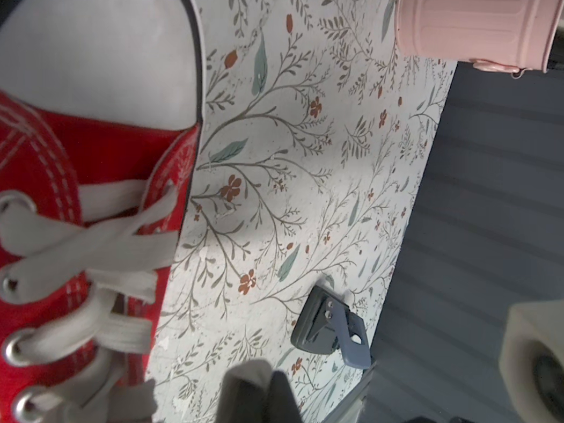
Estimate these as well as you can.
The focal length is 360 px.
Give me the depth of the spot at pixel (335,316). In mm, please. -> Somewhere near 339 mm.
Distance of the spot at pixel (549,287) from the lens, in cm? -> The spot at pixel (549,287) sits about 52 cm away.
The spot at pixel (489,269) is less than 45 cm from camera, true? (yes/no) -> No.
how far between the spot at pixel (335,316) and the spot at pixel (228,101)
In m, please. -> My estimate is 0.22 m.
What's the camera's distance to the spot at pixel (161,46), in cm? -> About 10 cm from the camera.
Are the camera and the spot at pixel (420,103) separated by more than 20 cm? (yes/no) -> Yes.
